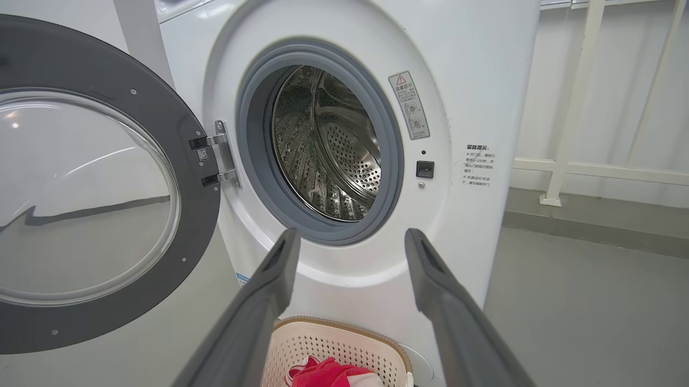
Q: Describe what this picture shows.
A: A two-fingered gripper points towards an open front-loading washing machine, with a basket holding red and white cloth below it.
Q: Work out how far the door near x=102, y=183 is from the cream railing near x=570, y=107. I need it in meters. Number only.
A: 1.294
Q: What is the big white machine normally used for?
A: It is used for washing clothes and other laundry.
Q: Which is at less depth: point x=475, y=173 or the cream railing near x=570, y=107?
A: point x=475, y=173
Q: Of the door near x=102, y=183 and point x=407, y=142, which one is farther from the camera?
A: door near x=102, y=183
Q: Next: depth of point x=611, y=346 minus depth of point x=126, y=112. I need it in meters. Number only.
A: 0.165
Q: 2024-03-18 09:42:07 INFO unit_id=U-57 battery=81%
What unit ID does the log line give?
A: U-57
